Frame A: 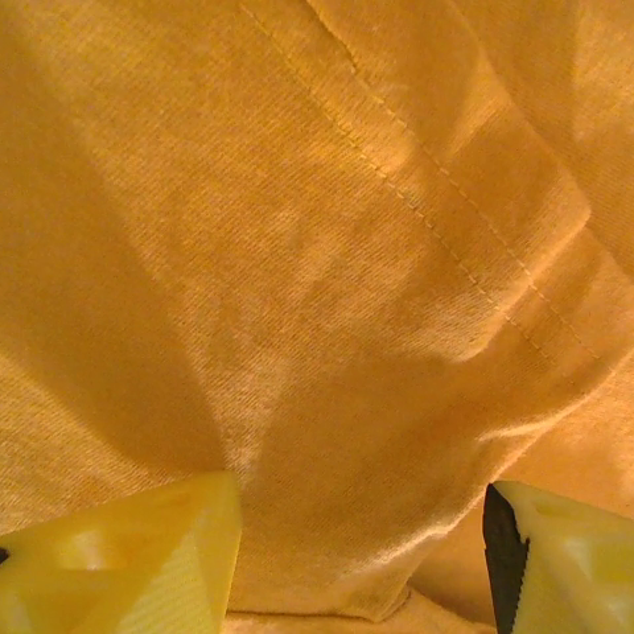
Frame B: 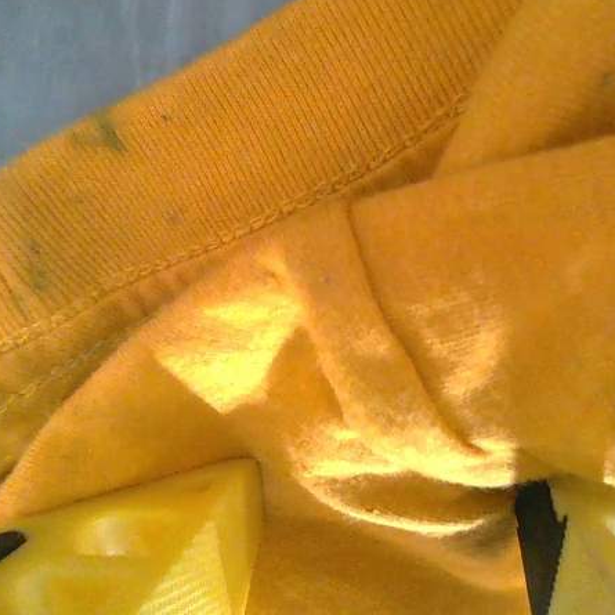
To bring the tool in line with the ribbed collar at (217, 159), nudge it left.
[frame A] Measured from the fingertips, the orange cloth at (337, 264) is 1.8 inches away.
